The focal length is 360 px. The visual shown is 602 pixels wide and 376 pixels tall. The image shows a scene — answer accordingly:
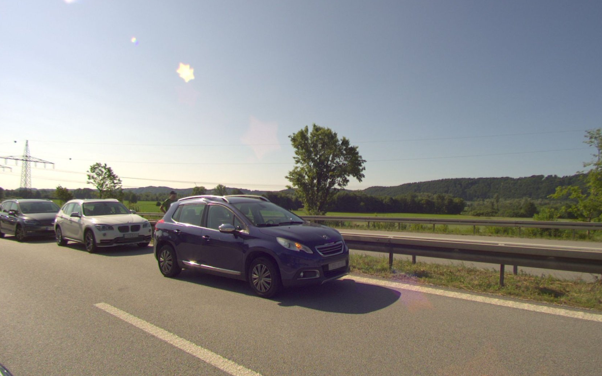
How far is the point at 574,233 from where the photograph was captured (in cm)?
1834

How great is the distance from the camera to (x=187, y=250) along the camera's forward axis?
6.38 meters

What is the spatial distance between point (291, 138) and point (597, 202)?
69.0 ft

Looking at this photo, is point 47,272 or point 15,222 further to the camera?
point 15,222

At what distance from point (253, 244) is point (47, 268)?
221 inches

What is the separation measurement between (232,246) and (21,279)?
4.56 metres

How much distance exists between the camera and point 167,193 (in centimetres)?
1132

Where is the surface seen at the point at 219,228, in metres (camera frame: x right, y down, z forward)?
(-1.28, 0.62, 5.60)

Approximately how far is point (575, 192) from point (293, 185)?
18851 mm

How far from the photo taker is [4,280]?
21.9 ft

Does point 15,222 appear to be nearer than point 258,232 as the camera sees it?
No

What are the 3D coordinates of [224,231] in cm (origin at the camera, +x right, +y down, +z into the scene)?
(-123, 68, 576)

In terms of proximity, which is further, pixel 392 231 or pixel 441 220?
pixel 392 231

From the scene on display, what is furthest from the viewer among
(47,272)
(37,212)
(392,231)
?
(392,231)

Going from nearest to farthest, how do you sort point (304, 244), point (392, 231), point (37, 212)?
point (304, 244), point (37, 212), point (392, 231)

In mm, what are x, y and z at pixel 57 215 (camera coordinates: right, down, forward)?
(-8441, 918, 12260)

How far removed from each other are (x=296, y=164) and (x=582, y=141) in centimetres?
1955

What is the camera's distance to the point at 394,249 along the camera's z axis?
6.96 metres

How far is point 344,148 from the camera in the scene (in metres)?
31.0

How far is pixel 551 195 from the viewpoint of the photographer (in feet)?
65.7

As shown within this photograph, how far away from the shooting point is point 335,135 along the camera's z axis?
1226 inches

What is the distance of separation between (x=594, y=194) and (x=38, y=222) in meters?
25.7

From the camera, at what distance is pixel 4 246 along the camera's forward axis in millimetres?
12324
